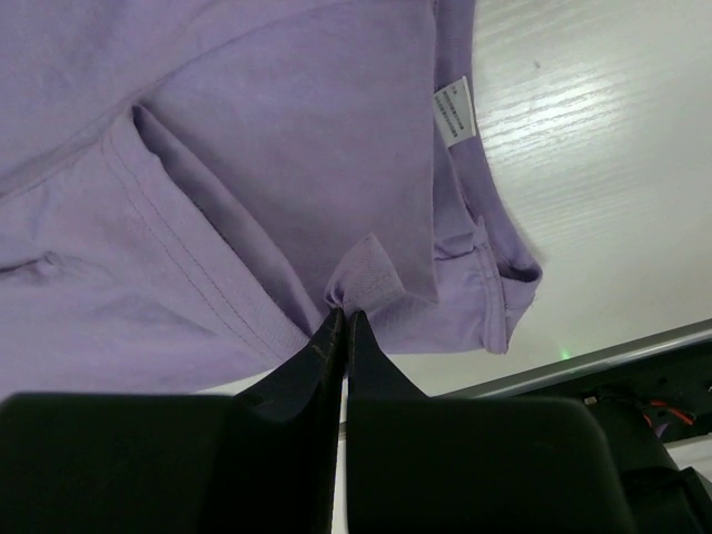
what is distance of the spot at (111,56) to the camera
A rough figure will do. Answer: 17 cm
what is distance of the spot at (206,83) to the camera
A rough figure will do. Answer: 18 cm
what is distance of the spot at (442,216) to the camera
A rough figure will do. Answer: 22 cm
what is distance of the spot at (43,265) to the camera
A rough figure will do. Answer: 23 cm
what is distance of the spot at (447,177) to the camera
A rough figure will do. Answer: 21 cm
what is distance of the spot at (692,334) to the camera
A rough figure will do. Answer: 29 cm
